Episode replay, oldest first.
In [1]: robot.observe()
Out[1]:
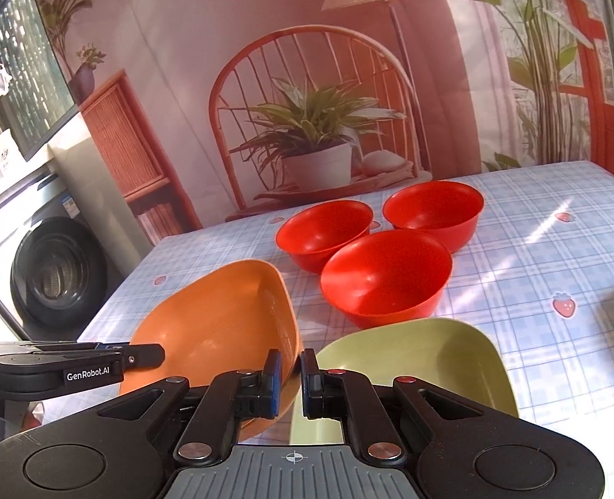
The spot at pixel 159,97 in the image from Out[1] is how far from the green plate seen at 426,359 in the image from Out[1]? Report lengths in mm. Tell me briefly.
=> Just about 687 millimetres.
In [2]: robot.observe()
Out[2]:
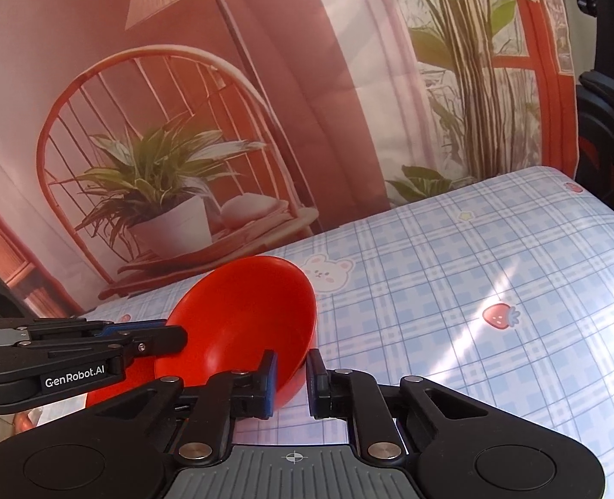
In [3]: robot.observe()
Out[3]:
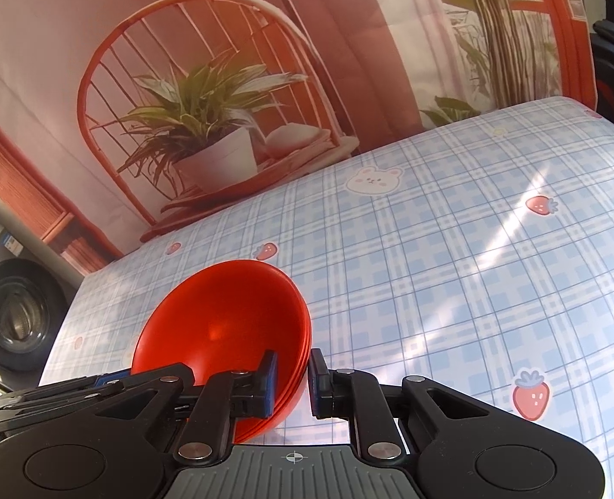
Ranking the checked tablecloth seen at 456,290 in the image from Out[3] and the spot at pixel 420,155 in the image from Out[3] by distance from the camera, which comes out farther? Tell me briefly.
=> Probably the spot at pixel 420,155 in the image from Out[3].
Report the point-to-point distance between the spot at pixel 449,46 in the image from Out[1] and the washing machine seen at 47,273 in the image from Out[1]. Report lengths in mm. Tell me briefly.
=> About 1596 millimetres apart.
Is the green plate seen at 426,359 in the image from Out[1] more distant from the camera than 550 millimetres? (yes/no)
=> No
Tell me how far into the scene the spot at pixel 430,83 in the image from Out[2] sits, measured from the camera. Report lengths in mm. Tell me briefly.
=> 372 millimetres.
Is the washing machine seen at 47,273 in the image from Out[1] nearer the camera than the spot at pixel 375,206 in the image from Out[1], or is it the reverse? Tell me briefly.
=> The spot at pixel 375,206 in the image from Out[1] is in front.
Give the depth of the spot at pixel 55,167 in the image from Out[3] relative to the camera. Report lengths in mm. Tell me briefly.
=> Looks like 469 millimetres.
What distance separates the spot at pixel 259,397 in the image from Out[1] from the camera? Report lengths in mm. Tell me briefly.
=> Roughly 87 millimetres.
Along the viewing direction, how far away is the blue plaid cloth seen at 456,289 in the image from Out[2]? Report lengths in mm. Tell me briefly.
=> Close to 247 millimetres.
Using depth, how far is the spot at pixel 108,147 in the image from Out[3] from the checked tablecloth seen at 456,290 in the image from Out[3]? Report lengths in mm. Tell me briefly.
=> roughly 556 millimetres
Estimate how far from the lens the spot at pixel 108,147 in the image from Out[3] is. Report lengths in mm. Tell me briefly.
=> Its depth is about 463 millimetres.
